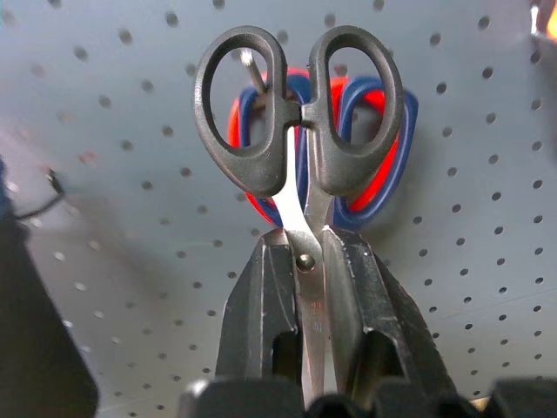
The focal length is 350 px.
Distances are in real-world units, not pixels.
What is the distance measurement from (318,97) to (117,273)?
0.642ft

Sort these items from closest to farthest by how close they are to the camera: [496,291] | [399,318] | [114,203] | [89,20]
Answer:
[399,318], [89,20], [114,203], [496,291]

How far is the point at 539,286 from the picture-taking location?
252mm

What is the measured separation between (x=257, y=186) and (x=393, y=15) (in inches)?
5.33

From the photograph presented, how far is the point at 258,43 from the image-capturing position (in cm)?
10.0

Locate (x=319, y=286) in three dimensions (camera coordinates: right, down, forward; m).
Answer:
(0.012, 0.022, 0.101)

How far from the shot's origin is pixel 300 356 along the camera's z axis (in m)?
0.067

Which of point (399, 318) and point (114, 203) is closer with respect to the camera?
point (399, 318)

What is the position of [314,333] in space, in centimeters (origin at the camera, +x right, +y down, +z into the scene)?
(1.1, 3.7, 10.2)

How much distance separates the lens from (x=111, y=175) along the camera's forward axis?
201 mm

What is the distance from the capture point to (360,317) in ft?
0.215

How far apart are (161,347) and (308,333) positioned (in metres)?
0.201

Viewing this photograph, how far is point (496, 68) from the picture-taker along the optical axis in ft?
0.603

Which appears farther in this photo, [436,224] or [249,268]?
[436,224]

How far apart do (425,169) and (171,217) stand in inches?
6.19

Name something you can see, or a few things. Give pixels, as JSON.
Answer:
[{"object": "metal hook", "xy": [250, 69]}, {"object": "red-and-blue scissors", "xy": [383, 166]}]

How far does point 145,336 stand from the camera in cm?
25.8

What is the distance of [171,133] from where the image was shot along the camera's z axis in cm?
19.3
